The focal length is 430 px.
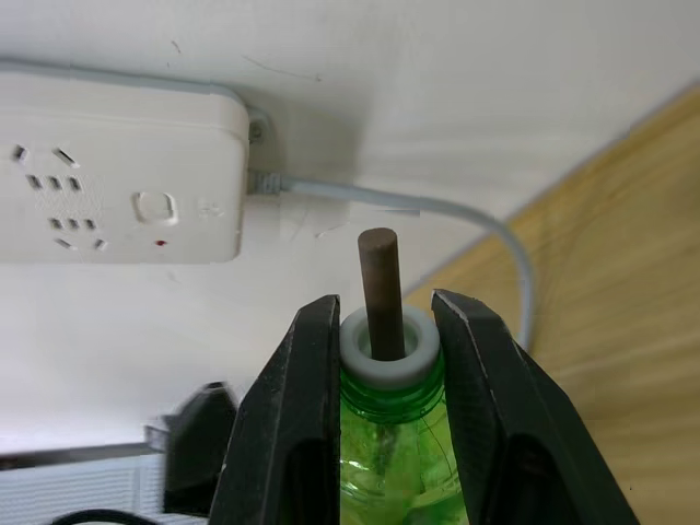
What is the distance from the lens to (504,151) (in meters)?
0.223

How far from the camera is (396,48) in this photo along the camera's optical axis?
16.1cm

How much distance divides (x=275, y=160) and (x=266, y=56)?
55mm

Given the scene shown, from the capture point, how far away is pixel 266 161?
0.204 m

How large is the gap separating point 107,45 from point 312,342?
0.135 metres

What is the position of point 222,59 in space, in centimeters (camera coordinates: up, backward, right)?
(7.6, -15.5, -4.7)

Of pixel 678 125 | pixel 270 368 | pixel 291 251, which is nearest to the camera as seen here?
pixel 270 368

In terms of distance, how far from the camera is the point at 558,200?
25.2 centimetres

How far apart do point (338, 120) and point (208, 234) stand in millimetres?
78

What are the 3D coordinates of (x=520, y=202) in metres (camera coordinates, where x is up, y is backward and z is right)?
(0.040, -0.267, 0.107)

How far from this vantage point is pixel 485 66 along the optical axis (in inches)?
6.86

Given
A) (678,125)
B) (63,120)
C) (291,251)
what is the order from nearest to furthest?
(63,120), (678,125), (291,251)

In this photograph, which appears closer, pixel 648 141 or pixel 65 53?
pixel 65 53

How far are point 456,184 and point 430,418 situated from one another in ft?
0.586

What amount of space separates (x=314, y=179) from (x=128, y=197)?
0.086 metres

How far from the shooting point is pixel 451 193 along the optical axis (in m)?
0.248

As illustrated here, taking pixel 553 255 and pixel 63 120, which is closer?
pixel 63 120

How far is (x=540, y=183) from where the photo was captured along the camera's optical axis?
252mm

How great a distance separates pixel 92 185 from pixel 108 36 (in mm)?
53

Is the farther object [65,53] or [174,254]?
[174,254]

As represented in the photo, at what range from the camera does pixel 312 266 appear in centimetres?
30.7

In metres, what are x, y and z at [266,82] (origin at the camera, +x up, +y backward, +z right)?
(0.072, -0.167, -0.033)

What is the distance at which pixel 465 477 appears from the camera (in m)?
0.078
